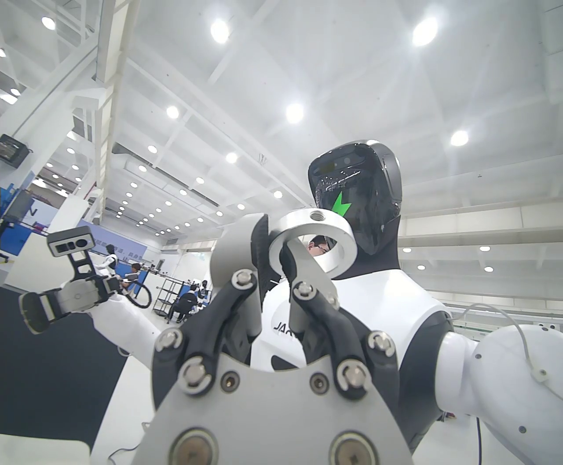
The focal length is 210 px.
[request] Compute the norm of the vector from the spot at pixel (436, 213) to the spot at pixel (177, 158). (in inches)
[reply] I'd say 290 inches.
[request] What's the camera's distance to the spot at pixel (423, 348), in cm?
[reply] About 23 centimeters from the camera.
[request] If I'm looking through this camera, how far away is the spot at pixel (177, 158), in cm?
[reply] Maybe 607 centimeters.
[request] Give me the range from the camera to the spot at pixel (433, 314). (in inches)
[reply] It's roughly 10 inches from the lens.
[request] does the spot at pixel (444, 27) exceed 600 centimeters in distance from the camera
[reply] no
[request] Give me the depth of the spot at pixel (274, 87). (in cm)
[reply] Close to 402 centimeters.
